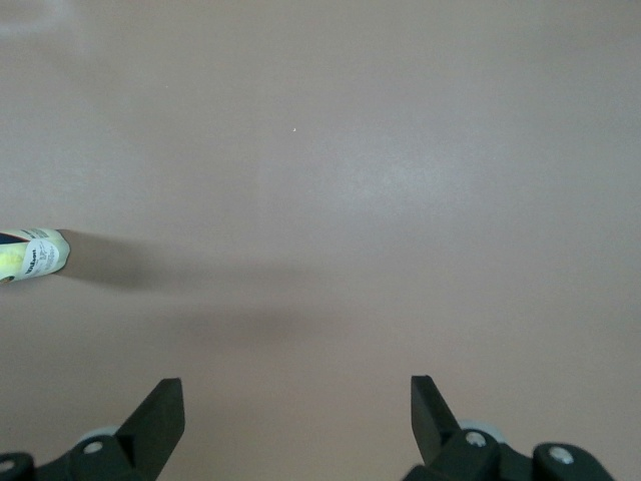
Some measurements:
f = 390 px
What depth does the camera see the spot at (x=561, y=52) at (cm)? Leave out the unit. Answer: 58.8
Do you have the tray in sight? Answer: No.
